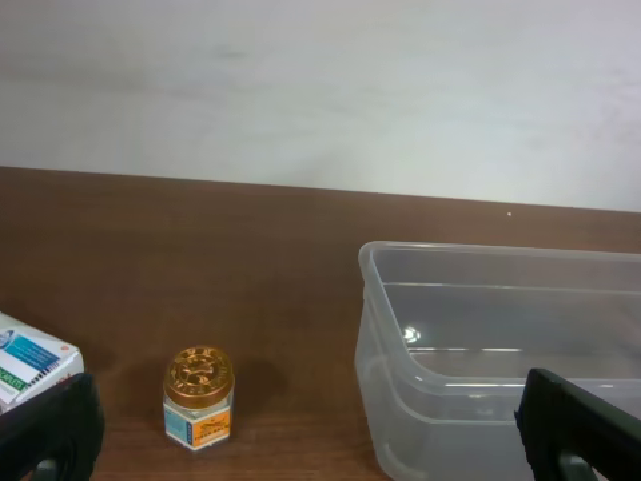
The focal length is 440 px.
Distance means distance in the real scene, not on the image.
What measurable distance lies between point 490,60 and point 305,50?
0.814 feet

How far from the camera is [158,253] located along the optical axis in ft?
1.451

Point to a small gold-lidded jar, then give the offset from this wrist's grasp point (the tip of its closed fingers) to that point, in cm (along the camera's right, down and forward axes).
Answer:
(198, 396), offset (-6.5, 5.2, 14.2)

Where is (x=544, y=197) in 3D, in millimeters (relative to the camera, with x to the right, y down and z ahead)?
(353, -68, 685)

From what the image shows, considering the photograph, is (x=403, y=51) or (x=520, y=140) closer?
(x=403, y=51)

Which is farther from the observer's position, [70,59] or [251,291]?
[70,59]

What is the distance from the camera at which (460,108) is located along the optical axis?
23.79 inches

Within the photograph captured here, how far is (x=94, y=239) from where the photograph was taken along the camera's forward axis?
450 millimetres

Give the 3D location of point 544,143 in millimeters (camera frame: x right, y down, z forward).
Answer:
(331, -143, 642)

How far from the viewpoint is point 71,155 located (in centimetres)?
57.9

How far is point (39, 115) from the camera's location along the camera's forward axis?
0.549 meters

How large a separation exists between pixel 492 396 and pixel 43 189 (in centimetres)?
55.5

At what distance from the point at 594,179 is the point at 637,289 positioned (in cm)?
39.3

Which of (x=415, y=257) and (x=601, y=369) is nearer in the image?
(x=415, y=257)

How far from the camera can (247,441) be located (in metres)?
0.271

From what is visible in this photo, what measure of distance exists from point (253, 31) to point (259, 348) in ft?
1.284

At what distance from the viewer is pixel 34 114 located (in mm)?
548

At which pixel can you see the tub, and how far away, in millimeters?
[448, 428], 228 millimeters

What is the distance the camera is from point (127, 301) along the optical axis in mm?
372
